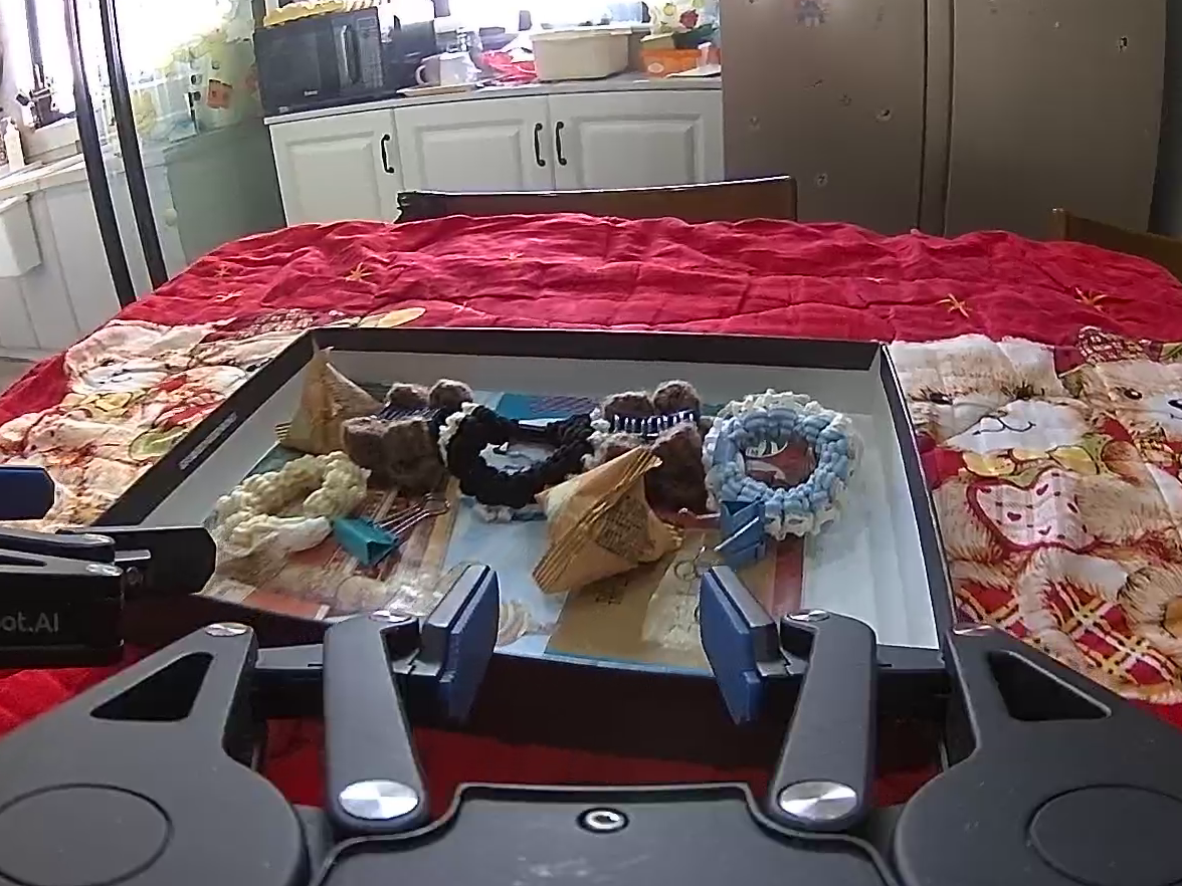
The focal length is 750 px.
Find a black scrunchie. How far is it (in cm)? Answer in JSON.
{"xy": [480, 427], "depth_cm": 31.5}
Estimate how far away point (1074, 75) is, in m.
1.121
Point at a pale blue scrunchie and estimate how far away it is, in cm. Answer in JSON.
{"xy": [770, 418], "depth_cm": 30.2}
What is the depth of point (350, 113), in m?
1.907
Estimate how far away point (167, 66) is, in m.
1.735
